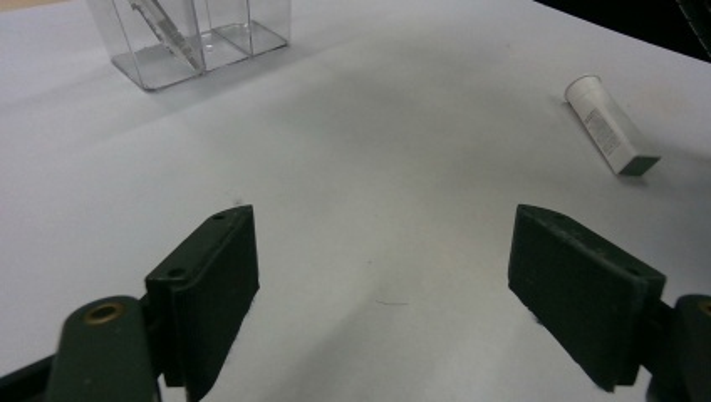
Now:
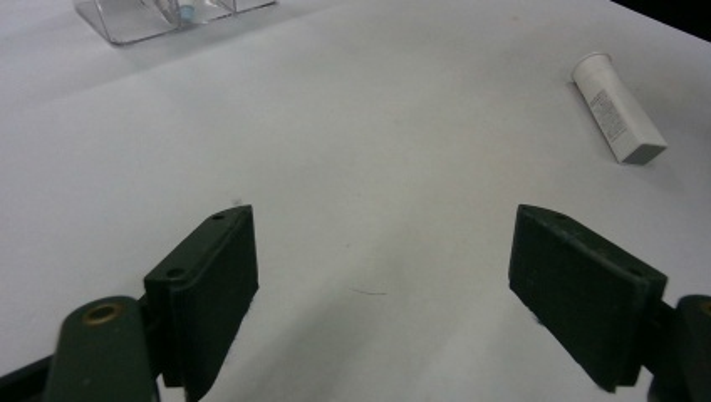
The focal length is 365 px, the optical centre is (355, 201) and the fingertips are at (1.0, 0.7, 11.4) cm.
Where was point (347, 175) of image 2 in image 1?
[360, 194]
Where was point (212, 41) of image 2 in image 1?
[233, 82]
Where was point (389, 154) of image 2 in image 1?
[398, 174]
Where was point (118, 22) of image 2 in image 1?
[150, 70]
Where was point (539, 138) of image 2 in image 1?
[538, 155]
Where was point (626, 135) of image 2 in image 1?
[620, 149]
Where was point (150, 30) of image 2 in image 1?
[178, 76]
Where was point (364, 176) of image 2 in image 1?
[376, 195]
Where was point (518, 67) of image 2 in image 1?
[515, 91]
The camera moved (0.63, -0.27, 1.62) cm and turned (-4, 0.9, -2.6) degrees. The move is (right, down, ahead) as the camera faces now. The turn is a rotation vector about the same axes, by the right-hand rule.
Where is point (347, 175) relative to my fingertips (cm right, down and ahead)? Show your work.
Same point in image 1: (360, 194)
Lens distortion: small
With the camera's turn undone = (360, 194) rotated by (4, -0.9, 2.6) degrees = (355, 169)
Shift in x = 355 − 347 = 8 px, too small to triangulate
Depth by eye ≈ 18.8 cm
Right of the camera = (x − centre x) × depth ÷ focal length = (347 − 355) × 18.8 ÷ 365 = -0.4 cm
Down from the camera = (y − centre y) × depth ÷ focal length = (175 − 201) × 18.8 ÷ 365 = -1.3 cm
Offset = (right, down, depth) − fingertips = (-0.4, -1.3, 18.8) − (1.0, 0.7, 11.4) = (-1.4, -2.0, 7.4) cm
Would the fingertips close on that exact spot? no
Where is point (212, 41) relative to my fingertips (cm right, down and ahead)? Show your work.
Same point in image 1: (233, 82)
Lens distortion: small
With the camera's turn undone = (233, 82) rotated by (4, -0.9, 2.6) degrees = (230, 47)
Shift in x = 230 − 212 = 18 px
Pixels from centre = 230 − 355 = -125 px
Depth = (focal length × move right − pixels from centre × move ahead) ÷ shift = (365 × 0.63 − (-125) × 1.62) ÷ 18 = (229.95 − (-202.5)) ÷ 18 = 432.45 ÷ 18 = 24.0 cm
Right of the camera = (x − centre x) × depth ÷ focal length = (212 − 355) × 24.0 ÷ 365 = -9.4 cm
Down from the camera = (y − centre y) × depth ÷ focal length = (41 − 201) × 24.0 ÷ 365 = -10.5 cm
Offset = (right, down, depth) − fingertips = (-9.4, -10.5, 24.0) − (1.0, 0.7, 11.4) = (-10.4, -11.2, 12.6) cm
Would the fingertips close on that exact spot? no
